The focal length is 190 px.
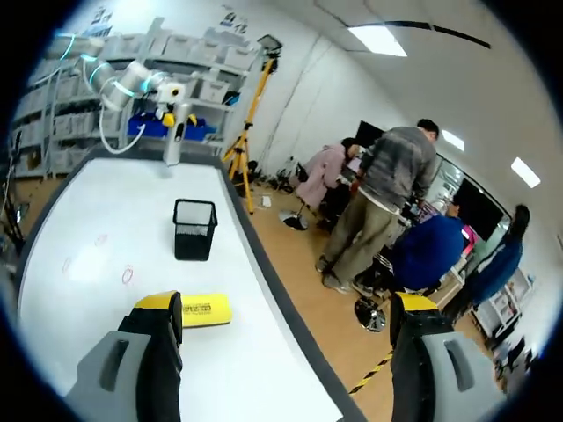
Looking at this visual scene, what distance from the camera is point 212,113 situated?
1.950 m

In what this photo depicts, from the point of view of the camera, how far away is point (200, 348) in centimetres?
19.8

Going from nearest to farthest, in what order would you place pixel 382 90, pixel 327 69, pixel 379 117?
pixel 327 69 → pixel 382 90 → pixel 379 117

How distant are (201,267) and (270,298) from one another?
0.480 ft

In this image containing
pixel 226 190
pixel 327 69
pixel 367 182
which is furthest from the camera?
pixel 327 69

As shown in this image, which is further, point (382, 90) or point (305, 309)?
point (382, 90)

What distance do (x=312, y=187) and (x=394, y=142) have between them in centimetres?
84.8

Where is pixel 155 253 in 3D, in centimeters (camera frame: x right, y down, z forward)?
(-25.7, 7.5, 29.3)

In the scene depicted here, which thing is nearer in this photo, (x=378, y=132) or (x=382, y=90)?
(x=378, y=132)

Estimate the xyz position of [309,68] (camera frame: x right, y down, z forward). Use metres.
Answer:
(0.352, -2.254, 2.165)

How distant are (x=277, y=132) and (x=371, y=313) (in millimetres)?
2633

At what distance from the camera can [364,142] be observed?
227.0cm

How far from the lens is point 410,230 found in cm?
110.3

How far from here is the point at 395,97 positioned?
3.017 metres

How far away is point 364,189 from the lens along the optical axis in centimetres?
120.4

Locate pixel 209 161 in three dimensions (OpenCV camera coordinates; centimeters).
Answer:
(-33.7, -23.9, 74.6)

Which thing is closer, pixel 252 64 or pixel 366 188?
pixel 366 188

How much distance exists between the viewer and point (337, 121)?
2.967 meters

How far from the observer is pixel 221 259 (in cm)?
36.0

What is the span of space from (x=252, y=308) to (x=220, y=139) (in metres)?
2.033

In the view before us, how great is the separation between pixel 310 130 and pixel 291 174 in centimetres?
83.5

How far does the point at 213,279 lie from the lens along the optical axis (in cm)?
31.3

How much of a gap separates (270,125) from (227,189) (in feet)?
7.464
